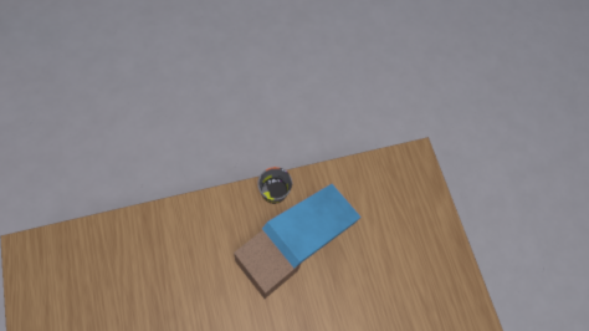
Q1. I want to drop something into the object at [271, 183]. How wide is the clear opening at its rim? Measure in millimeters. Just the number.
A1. 63

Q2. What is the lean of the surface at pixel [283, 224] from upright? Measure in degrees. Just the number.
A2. 59

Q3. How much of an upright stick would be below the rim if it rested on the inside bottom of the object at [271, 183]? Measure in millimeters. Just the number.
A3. 49

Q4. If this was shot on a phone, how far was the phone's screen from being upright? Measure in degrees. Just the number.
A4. 69

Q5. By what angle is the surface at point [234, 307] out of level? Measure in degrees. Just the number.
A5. 0

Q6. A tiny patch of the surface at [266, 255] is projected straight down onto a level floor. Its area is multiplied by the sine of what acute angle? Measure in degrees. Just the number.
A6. 90

